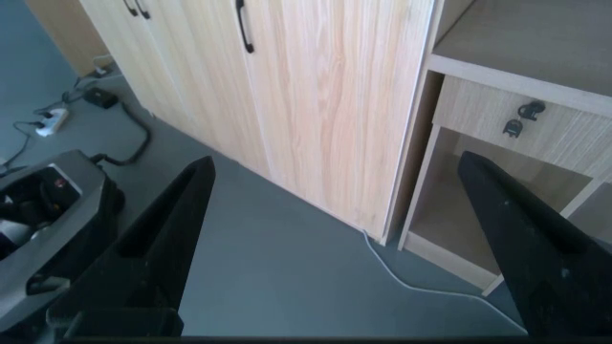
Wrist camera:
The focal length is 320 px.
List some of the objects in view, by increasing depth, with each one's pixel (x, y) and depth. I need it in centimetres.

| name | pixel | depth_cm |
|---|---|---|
| light wooden cabinet | [524, 87] | 46.9 |
| light wooden cabinet | [313, 97] | 72.3 |
| white power strip | [52, 124] | 135.5 |
| black power adapter | [98, 96] | 141.9 |

